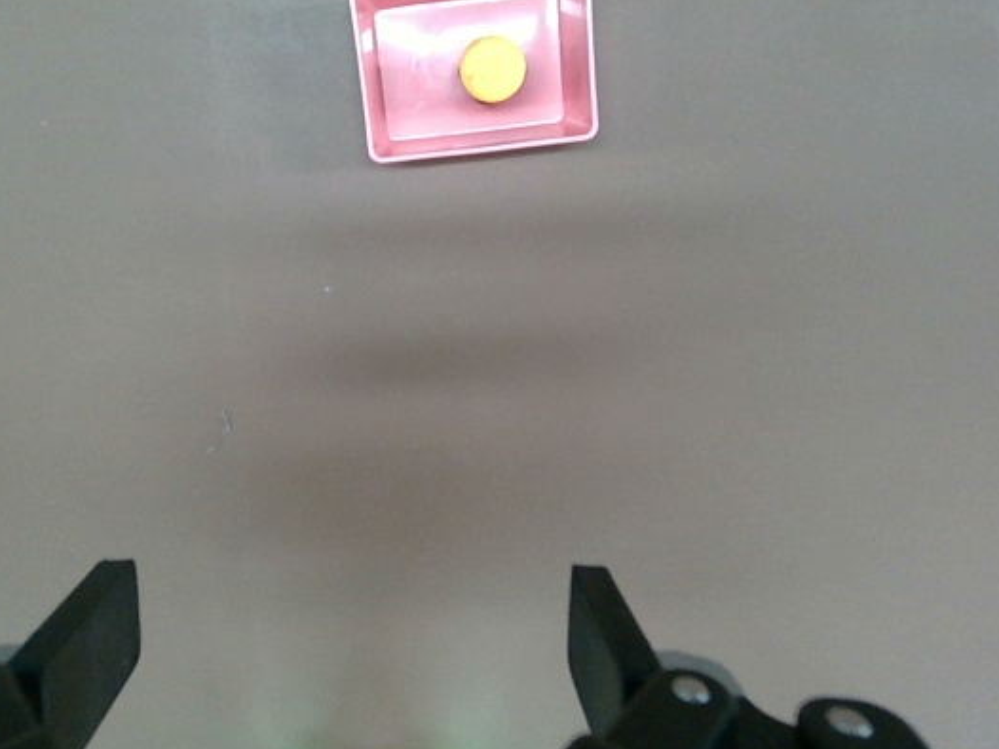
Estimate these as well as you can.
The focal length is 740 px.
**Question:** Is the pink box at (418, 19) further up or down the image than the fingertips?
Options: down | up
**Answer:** up

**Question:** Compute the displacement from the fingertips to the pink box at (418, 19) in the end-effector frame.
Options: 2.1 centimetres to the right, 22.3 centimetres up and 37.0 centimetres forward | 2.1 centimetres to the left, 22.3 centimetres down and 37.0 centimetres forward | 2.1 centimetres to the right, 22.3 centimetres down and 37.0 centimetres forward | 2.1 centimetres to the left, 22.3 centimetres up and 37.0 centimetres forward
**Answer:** 2.1 centimetres to the right, 22.3 centimetres up and 37.0 centimetres forward

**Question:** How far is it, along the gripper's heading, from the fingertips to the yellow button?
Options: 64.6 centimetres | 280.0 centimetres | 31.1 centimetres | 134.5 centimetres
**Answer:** 31.1 centimetres

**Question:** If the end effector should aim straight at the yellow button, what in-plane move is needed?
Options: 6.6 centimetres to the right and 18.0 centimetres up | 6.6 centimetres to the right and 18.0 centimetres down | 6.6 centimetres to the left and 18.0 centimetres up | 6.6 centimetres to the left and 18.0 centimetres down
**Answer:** 6.6 centimetres to the right and 18.0 centimetres up

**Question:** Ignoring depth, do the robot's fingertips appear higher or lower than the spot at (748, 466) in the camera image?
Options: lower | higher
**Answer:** lower

